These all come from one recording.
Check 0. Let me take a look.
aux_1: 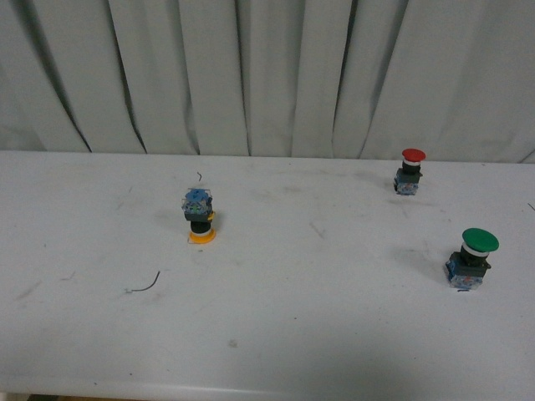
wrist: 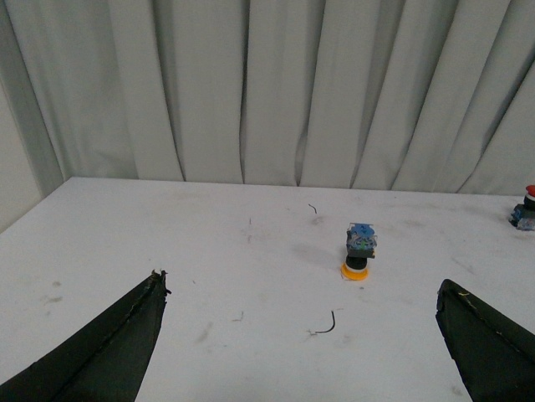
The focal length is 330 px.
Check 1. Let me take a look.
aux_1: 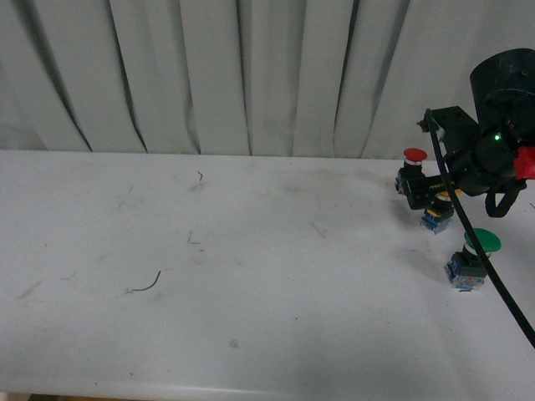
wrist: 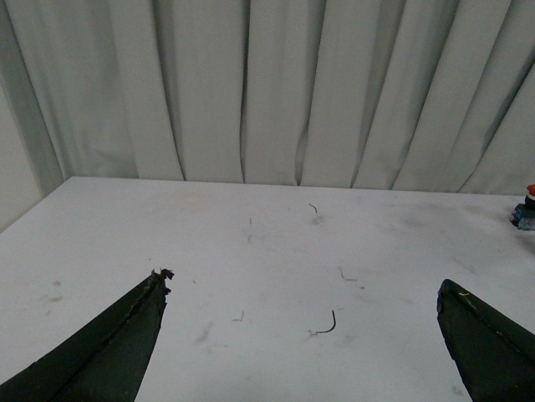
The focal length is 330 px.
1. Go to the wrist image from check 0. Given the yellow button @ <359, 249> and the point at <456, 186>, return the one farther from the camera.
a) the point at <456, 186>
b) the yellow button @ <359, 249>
a
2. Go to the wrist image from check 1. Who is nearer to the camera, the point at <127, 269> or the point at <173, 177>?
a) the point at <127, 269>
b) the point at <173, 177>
a
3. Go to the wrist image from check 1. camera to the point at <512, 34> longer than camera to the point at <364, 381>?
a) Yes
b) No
a
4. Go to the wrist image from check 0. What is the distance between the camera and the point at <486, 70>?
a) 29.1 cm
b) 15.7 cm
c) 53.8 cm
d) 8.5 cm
c
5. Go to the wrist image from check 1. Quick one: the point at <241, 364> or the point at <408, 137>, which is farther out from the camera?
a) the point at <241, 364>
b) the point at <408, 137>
b
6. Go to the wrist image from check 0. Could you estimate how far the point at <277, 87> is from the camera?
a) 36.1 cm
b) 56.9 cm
b
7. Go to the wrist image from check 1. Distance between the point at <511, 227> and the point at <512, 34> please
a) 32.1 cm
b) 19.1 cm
a
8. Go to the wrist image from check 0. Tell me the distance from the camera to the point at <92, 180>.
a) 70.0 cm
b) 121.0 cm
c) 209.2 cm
a
